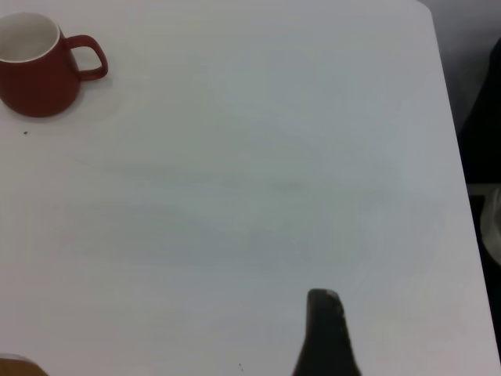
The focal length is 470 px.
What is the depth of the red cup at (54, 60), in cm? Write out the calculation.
Physical span ~ 10.1 cm
Opposite edges: (54, 22), (54, 114)
Apparent span = 114 - 22 = 92 px
Depth = focal length * physical span / apparent span = 470 * 10.1 / 92 = 51.6 cm
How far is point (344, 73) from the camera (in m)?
0.63
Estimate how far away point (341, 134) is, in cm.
57.6
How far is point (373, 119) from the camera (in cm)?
59.0
